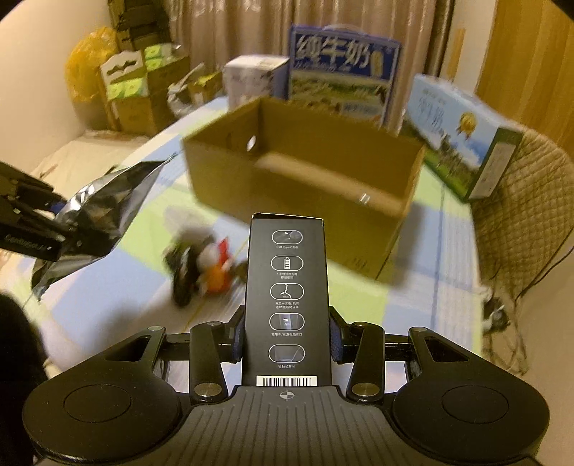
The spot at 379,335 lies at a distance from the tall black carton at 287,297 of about 0.048 m.
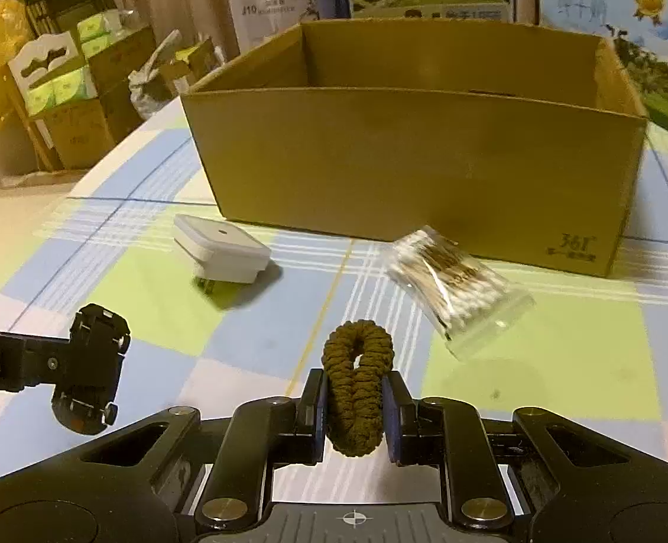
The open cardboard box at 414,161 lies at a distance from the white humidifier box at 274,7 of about 0.375 m.
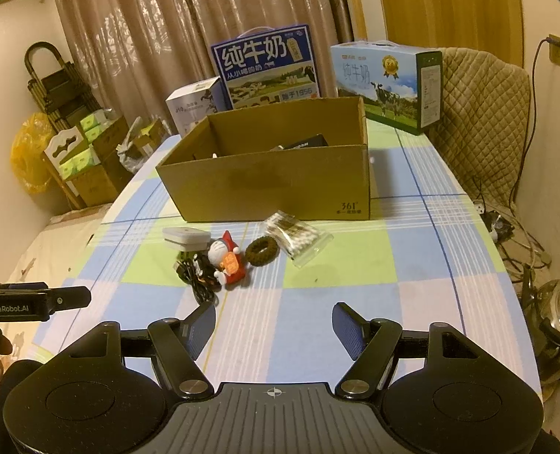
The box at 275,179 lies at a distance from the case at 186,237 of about 0.154 m.
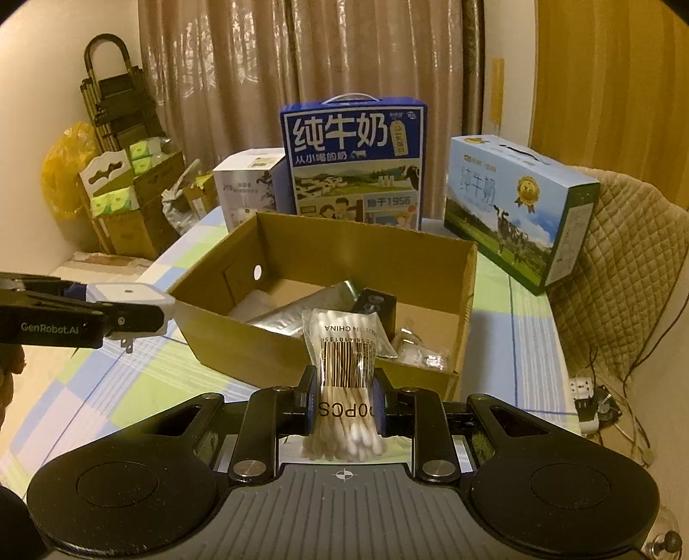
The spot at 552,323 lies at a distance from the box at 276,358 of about 0.413 m.
